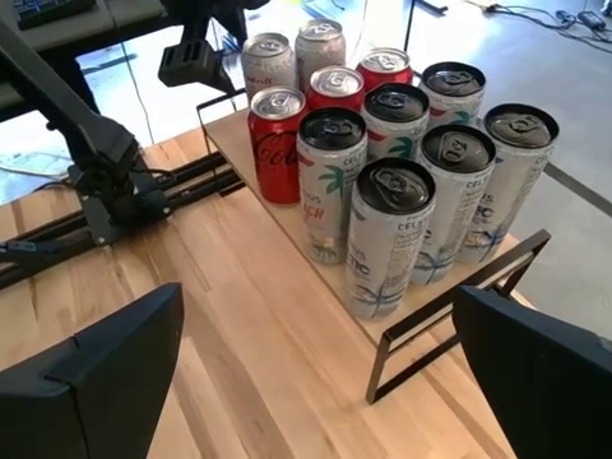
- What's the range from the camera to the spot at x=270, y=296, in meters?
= 0.58
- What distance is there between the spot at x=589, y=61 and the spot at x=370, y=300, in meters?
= 2.90
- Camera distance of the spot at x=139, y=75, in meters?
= 2.47
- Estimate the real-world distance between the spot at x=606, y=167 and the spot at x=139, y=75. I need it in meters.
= 2.54
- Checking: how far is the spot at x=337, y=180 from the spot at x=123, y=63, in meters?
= 2.74
